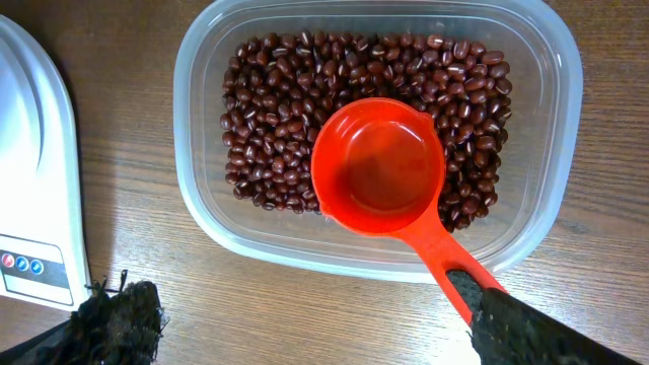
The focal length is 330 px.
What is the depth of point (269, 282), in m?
0.236
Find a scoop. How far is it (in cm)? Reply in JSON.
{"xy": [377, 162], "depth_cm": 15.5}
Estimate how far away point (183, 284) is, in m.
0.252
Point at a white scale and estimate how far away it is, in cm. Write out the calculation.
Position in the image: (44, 265)
Opposite edges: (45, 52), (45, 304)
Size in pixels = 304 − 52 = 252 px
True size ≈ 19.7 cm
Depth = focal length × true size ÷ size in pixels = 330 × 19.7 ÷ 252 = 25.8 cm
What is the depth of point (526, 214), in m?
0.128
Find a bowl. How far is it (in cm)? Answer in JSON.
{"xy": [539, 69], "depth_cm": 12.3}
